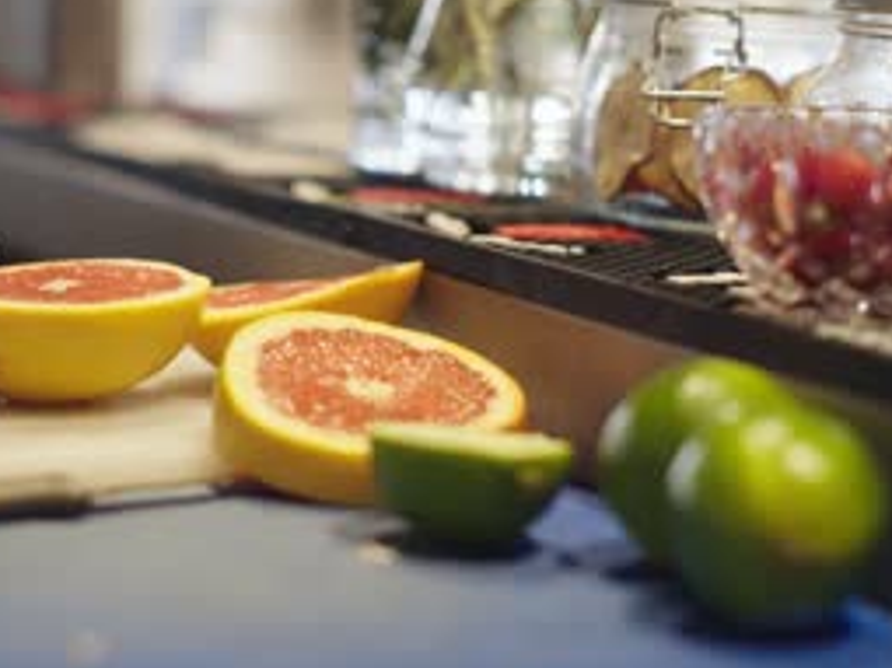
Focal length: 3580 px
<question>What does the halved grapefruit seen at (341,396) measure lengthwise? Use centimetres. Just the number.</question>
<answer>9.9</answer>
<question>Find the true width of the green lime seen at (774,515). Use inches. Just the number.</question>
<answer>2.3</answer>
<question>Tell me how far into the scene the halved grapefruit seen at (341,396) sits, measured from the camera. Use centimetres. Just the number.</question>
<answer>118.2</answer>
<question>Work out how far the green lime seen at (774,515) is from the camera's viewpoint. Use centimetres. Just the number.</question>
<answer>98.9</answer>
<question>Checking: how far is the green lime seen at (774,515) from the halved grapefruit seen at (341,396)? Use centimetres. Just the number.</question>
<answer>22.7</answer>
